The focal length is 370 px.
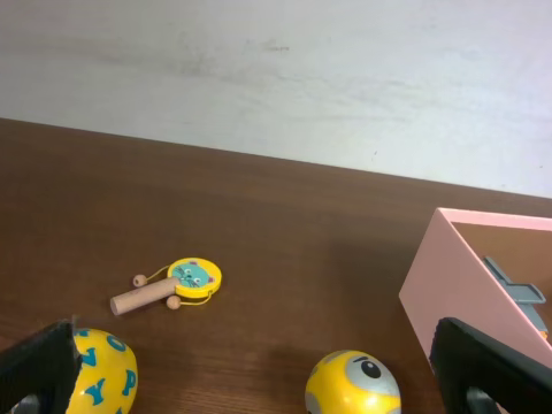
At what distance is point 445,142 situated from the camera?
1.972 feet

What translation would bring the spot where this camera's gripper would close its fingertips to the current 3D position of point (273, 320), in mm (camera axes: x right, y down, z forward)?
(2, 64, 228)

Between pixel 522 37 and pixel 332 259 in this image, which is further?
pixel 522 37

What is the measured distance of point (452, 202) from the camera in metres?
0.573

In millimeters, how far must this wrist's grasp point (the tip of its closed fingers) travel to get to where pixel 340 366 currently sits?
154

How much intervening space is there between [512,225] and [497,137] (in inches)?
12.80

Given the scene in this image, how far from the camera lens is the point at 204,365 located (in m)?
0.274

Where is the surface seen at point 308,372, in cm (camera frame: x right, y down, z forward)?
(2.5, 12.6, 28.4)

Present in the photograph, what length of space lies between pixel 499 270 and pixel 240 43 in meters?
0.437

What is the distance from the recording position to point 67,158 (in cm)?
52.2

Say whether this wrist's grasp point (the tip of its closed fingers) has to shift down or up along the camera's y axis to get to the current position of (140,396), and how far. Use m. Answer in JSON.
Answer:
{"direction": "down", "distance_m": 0.094}

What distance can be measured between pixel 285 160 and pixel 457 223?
0.345 m

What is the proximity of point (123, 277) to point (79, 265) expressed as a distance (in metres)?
0.047

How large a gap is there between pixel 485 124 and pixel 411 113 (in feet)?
0.382

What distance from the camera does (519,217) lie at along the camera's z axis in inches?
13.21

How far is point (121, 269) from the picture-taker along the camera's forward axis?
347 millimetres

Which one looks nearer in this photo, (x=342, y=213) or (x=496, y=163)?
(x=342, y=213)

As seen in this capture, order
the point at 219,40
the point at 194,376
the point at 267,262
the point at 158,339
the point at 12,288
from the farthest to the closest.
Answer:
the point at 219,40 → the point at 267,262 → the point at 12,288 → the point at 158,339 → the point at 194,376

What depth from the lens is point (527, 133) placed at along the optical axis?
0.588m

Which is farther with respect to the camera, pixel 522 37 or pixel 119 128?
pixel 119 128

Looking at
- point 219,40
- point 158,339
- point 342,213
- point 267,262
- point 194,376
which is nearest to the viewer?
point 194,376

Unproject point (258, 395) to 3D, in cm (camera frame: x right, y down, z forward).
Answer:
(-1.3, 13.3, 26.2)

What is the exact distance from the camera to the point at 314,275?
1.257 feet

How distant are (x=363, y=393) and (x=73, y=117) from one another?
609mm

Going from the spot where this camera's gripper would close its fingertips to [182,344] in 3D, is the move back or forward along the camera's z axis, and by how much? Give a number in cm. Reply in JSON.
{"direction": "forward", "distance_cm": 19.2}

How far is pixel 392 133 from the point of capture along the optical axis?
598mm

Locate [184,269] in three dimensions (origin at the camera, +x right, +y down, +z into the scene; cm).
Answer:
(-8.5, 5.8, 34.2)
